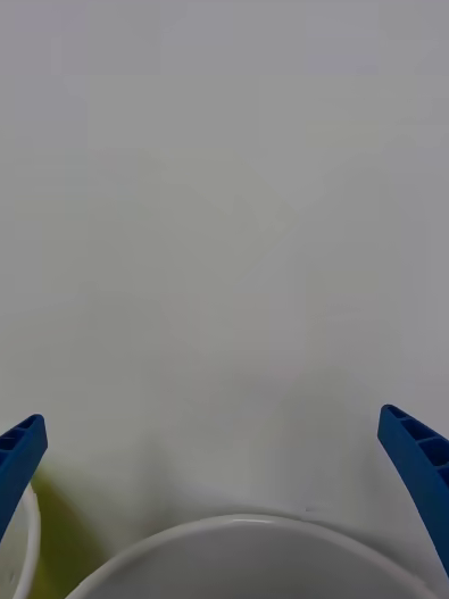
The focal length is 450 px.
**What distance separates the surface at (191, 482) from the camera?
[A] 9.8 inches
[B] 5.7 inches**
[A] 9.8 inches

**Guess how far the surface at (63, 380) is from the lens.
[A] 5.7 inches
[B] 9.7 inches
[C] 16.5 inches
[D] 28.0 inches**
[B] 9.7 inches

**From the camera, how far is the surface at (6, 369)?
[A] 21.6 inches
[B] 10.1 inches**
[B] 10.1 inches

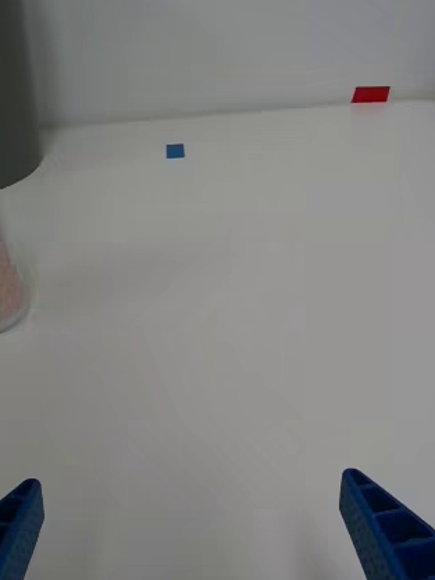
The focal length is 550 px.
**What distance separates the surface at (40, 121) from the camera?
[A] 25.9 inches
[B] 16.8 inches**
[A] 25.9 inches

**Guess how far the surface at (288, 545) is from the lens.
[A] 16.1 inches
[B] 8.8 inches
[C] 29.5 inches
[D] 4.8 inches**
[B] 8.8 inches

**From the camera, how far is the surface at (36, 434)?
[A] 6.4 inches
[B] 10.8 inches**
[B] 10.8 inches

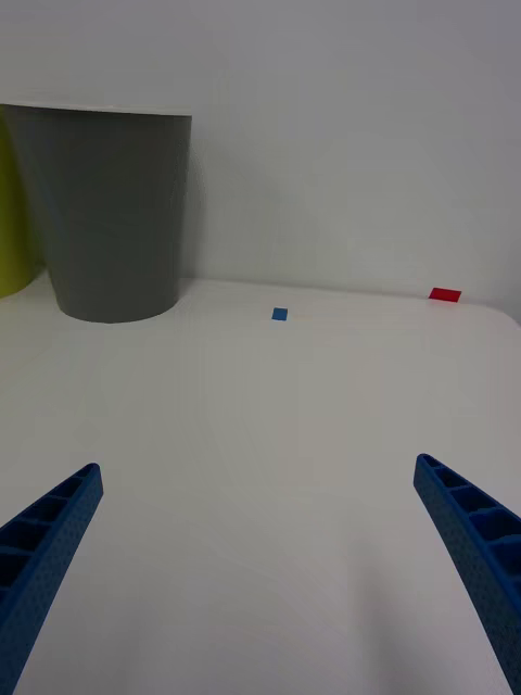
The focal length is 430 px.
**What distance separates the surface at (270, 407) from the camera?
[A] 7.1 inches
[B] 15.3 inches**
[B] 15.3 inches

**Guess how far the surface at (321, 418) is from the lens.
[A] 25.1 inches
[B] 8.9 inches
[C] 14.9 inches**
[C] 14.9 inches

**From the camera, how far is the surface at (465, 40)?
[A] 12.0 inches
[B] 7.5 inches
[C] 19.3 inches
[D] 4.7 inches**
[C] 19.3 inches

